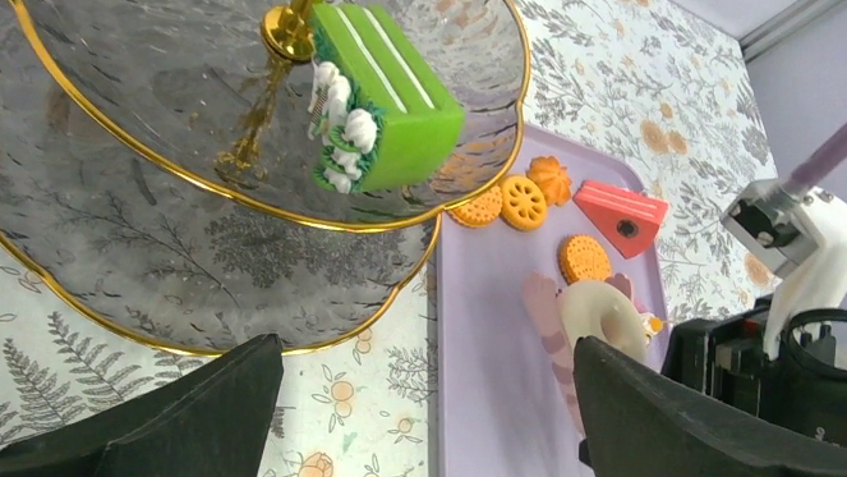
If the image were cropped to keep only x < width / 2, would the orange biscuit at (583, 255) be cut out?
Yes.
Which would a tape measure from the camera show a bigger reading for, the green cake or the orange biscuit?
The orange biscuit.
Which would survive longer if the image were gradually cropped from the right: the orange biscuit or the green cake?
The green cake.
If the camera moved only as far as the green cake is away, would it still fall short of the orange biscuit?
Yes.
